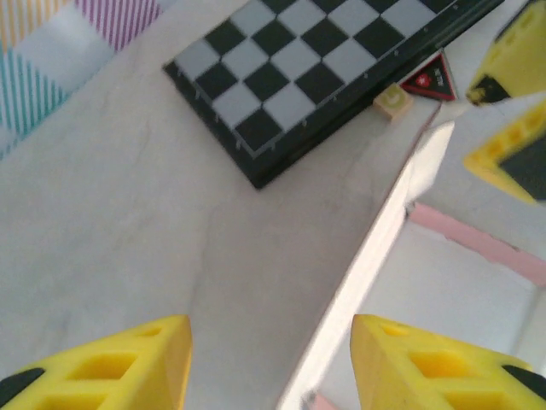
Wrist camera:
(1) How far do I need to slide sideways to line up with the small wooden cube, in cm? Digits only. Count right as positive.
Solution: +13.3
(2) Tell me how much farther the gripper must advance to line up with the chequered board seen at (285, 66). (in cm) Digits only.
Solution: 31.7
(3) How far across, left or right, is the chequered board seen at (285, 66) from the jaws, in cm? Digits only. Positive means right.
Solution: +1.8
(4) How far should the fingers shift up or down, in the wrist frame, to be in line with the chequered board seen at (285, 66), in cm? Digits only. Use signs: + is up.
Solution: +5.0
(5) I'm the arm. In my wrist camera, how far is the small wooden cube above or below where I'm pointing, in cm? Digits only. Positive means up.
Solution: +1.6
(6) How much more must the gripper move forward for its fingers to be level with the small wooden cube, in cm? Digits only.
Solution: 29.8
